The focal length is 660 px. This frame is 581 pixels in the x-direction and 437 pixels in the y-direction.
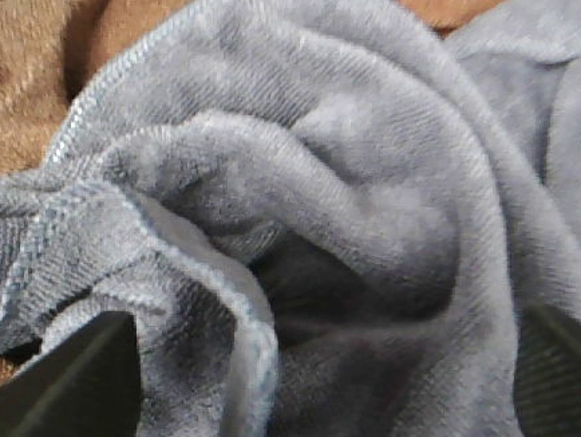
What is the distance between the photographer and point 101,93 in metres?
0.171

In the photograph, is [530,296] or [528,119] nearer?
[530,296]

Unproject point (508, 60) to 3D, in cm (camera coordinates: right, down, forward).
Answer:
(6.1, -4.4, 18.2)

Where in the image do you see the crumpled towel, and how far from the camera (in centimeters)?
(343, 227), 15.8 centimeters

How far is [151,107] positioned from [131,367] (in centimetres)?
7.5

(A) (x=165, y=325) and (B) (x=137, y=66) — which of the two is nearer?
(A) (x=165, y=325)

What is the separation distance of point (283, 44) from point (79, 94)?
5.6 centimetres

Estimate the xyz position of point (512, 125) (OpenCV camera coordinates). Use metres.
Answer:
(0.063, -0.026, 0.184)

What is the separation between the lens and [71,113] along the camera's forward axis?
0.173 meters

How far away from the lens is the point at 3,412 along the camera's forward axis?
0.282 feet

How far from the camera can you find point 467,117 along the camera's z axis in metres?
0.161

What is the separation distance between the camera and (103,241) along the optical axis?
0.149 m

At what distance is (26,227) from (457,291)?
0.321 feet

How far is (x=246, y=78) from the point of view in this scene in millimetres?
167

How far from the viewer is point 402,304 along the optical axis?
0.159 m

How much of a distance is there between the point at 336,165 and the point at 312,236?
0.065 feet

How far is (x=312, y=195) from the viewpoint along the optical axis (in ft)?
0.517
